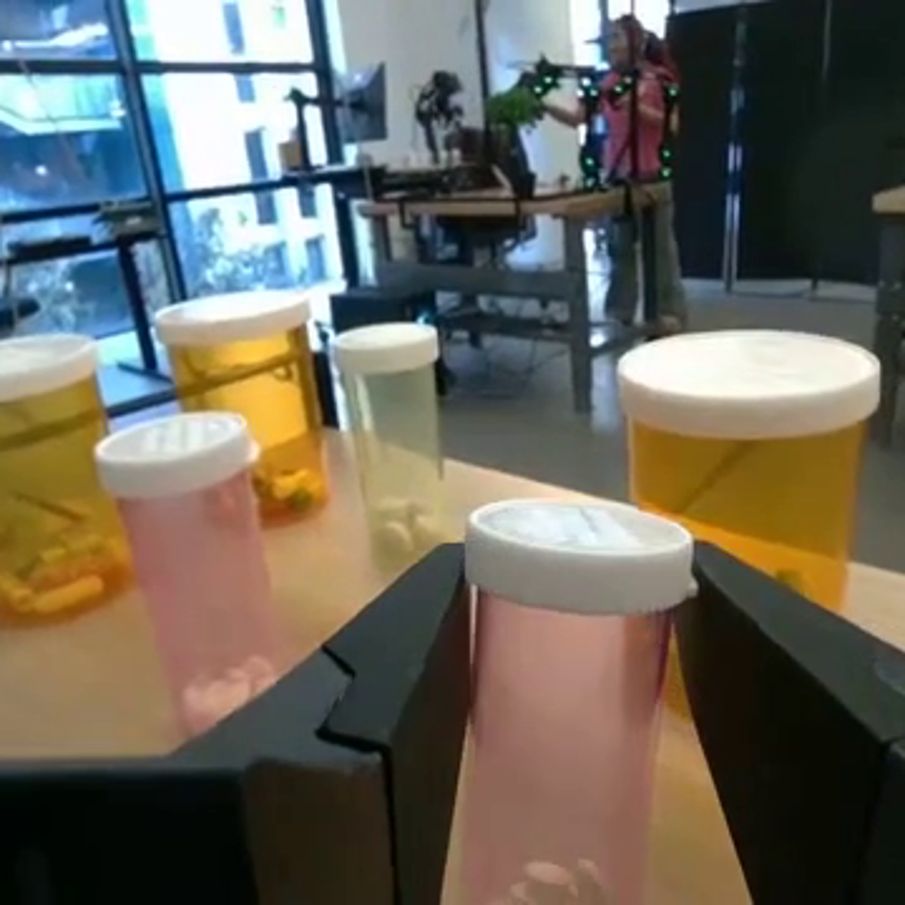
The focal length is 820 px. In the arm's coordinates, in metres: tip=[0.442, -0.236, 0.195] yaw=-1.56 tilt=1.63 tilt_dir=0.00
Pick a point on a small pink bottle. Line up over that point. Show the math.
Small pink bottle: at (569, 705)
Going straight down, the gripper lands at: (605, 892)
Gap right in the picture ≈ -0.004 m
Gap up in the picture ≈ -0.021 m (measured in the arm's xy plane; from this camera angle, the point appears above the landing spot)
Picture right, in the arm's axes = (cos(yaw), sin(yaw)) = (cos(-1.56), sin(-1.56)) = (0.011, -1.000)
Picture up, in the arm's axes = (-sin(yaw), cos(yaw)) = (1.000, 0.011)
Move = gap right × picture right + gap up × picture up = -0.004 × (0.011, -1.000) + (-0.021) × (1.000, 0.011) = (-0.021, 0.004) m
Target = tip + move = (0.442, -0.236) + (-0.021, 0.004) = (0.421, -0.232) m
Distance to move = √((-0.021)² + 0.004²) = 0.021 m
Lined up before moving (within 0.02 m)? 0.021 ≥ 0.02, so no
